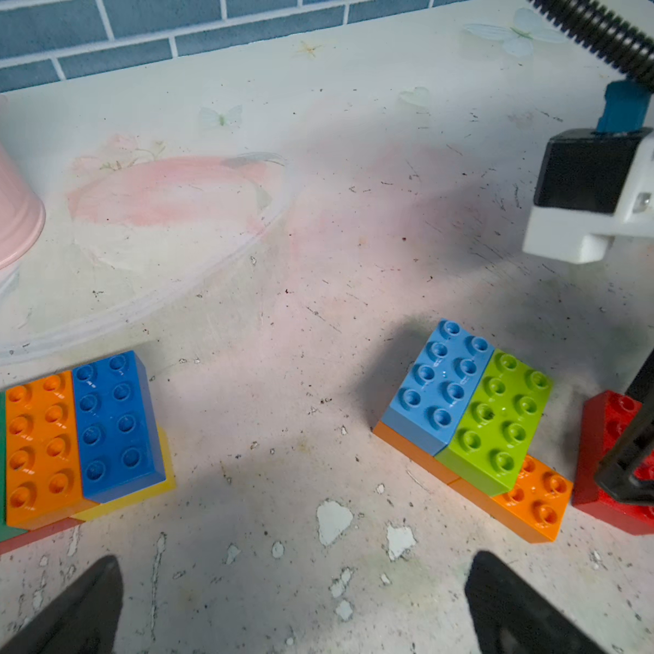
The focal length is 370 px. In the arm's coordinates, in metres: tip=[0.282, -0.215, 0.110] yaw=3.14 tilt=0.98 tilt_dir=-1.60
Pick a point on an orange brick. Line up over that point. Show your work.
Orange brick: pixel (531, 497)
Where the gripper would land: (286, 563)
Gap right in the image ≈ 0.120 m
Gap up in the image ≈ 0.026 m
Image right, in the arm's axes = (cos(yaw), sin(yaw)) = (cos(3.14), sin(3.14)) = (-1.000, 0.002)
Image up, in the arm's axes = (-sin(yaw), cos(yaw)) = (-0.002, -1.000)
Move = gap right × image right + gap up × image up = 0.120 × (-1.000, 0.002) + 0.026 × (-0.002, -1.000) = (-0.120, -0.026) m
New position = tip + move = (0.282, -0.215) + (-0.120, -0.026) = (0.162, -0.241) m
Distance to move = √((-0.120)² + (-0.026)²) = 0.123 m
Lined up before moving (within 0.02 m)? 0.123 ≥ 0.02, so no
